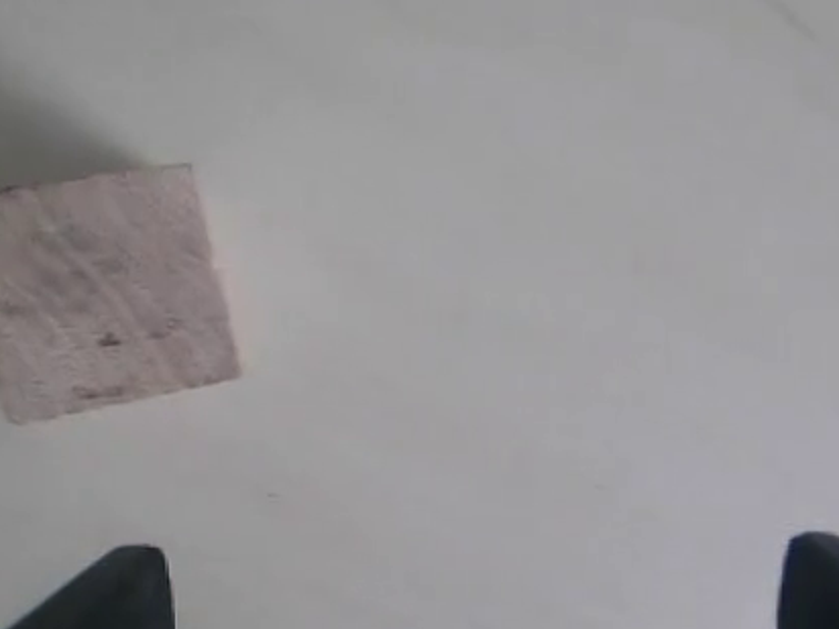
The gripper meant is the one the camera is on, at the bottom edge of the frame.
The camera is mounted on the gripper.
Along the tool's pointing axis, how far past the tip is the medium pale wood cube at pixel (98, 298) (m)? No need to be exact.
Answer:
0.10 m.
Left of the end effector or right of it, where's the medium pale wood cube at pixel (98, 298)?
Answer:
Left.
